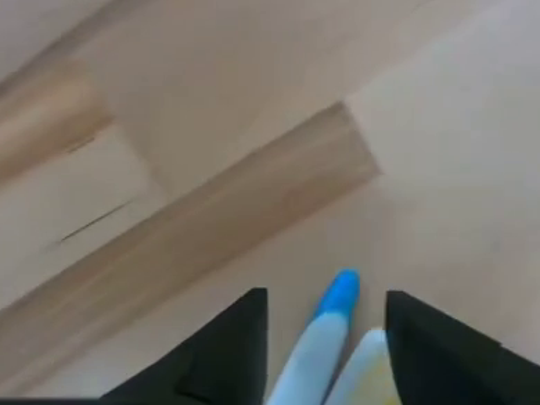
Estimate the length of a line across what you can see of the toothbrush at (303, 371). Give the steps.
True span ≈ 1.3 cm
Edges: (286, 364), (329, 383)
Span in pixels = √((329 − 286)² + (383 − 364)²) = 47 px
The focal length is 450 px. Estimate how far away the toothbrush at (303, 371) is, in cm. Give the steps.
Depth = focal length × true span ÷ span in pixels = 450 × 1.3 ÷ 47 = 12.4 cm
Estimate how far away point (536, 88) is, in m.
0.119
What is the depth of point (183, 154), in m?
0.115
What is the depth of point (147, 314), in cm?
12.1
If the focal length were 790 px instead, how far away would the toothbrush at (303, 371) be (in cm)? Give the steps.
Depth = focal length × true span ÷ span in pixels = 790 × 1.3 ÷ 47 = 21.9 cm
